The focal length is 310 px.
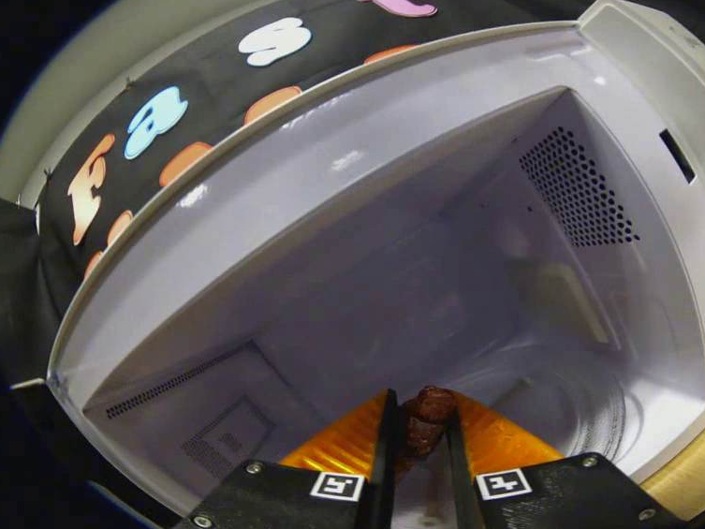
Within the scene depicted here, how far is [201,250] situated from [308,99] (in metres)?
0.053

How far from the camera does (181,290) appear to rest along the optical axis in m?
0.076

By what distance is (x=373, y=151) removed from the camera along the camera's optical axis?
6.8 cm

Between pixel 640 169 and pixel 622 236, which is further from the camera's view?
pixel 622 236

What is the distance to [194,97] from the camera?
572mm

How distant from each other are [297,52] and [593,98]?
74.5 centimetres

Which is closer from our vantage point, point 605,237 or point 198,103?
point 605,237

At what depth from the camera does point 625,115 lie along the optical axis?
5.4cm

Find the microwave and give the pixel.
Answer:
(414,226)

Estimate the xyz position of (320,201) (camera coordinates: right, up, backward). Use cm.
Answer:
(-0.8, 1.7, -7.0)

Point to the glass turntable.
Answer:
(564, 413)

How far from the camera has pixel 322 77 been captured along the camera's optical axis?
1.723 ft

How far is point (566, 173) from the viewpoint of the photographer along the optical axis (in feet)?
0.306

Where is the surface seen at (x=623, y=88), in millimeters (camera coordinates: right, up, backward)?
(87, 71, -51)

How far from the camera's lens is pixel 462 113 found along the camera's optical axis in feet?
0.210

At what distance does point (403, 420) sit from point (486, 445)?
0.041 metres

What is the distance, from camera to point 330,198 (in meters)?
0.070

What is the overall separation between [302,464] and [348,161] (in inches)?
3.96
